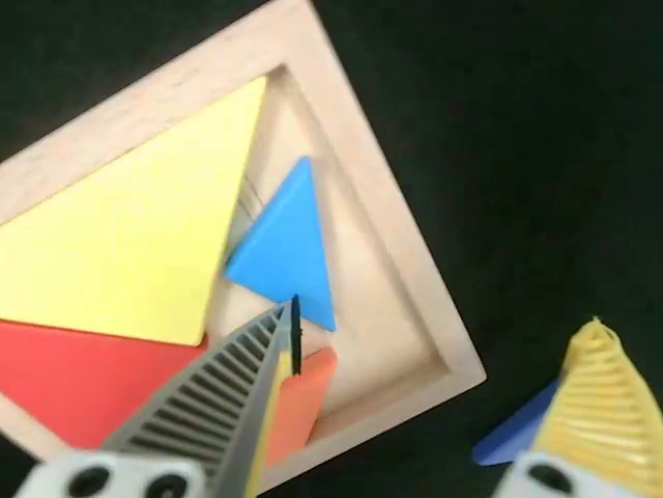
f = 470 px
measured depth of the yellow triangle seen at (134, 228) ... 10.9 centimeters
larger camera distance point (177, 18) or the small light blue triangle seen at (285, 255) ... the small light blue triangle seen at (285, 255)
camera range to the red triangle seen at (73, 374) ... 12.3 centimeters
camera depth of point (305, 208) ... 11.6 centimeters
